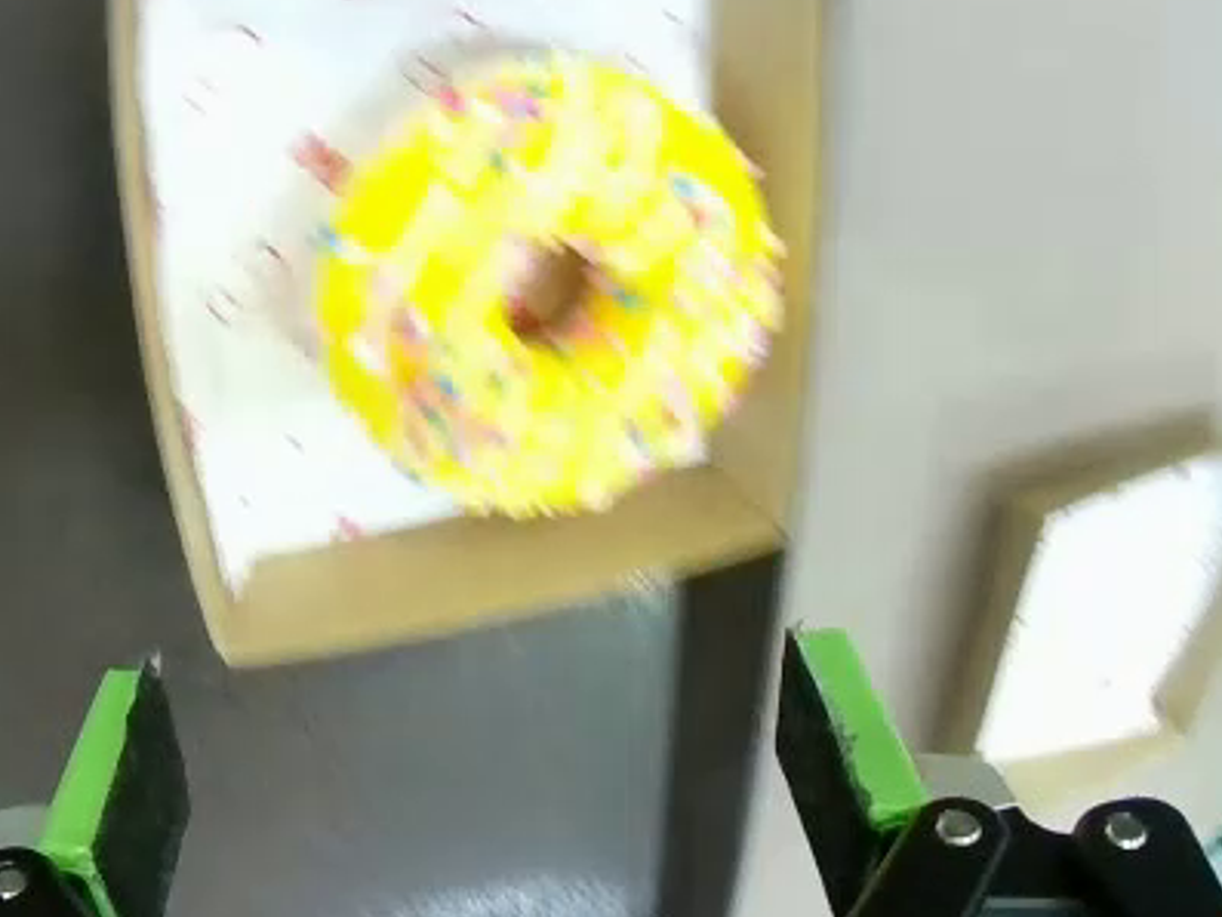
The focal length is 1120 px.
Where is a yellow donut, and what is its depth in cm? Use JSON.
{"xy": [543, 164], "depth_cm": 19.6}
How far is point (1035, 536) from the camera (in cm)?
31.0
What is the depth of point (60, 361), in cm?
22.7
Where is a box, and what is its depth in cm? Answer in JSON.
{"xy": [481, 570], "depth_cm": 24.2}
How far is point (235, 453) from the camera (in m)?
0.226
